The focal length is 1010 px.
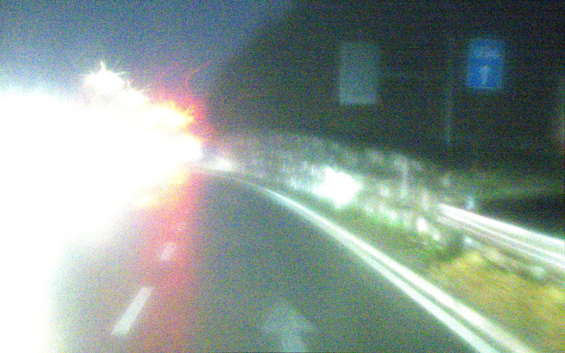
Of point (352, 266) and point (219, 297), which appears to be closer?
point (219, 297)

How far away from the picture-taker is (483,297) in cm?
960

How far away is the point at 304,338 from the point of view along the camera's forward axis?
837cm

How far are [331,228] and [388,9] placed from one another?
1647 centimetres

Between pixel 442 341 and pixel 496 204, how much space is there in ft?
22.4

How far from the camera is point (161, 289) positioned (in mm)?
11310

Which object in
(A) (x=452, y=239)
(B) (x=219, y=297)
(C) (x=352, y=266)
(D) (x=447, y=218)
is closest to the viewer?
(B) (x=219, y=297)

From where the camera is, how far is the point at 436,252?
14.0 metres

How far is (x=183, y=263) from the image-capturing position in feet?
45.9

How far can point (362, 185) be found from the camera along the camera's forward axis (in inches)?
1000

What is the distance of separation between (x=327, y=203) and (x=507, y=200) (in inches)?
530

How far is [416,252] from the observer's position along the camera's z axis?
552 inches

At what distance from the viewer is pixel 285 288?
11.3 m

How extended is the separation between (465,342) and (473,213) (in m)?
5.16

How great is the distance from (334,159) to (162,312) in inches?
624

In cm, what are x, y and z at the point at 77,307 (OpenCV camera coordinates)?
(-199, 131, 990)

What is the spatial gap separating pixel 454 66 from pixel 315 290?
3.89 m

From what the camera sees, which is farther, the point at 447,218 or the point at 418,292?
the point at 447,218

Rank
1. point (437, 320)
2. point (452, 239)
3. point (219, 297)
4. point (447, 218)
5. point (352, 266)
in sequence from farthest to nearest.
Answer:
point (447, 218) → point (452, 239) → point (352, 266) → point (219, 297) → point (437, 320)

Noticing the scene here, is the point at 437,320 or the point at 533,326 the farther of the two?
the point at 437,320

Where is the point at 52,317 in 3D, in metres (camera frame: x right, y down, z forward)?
(-2.10, 1.32, 9.28)

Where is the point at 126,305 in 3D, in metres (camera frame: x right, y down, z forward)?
(-1.53, 1.31, 10.03)

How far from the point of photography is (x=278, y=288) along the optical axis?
11.4 meters
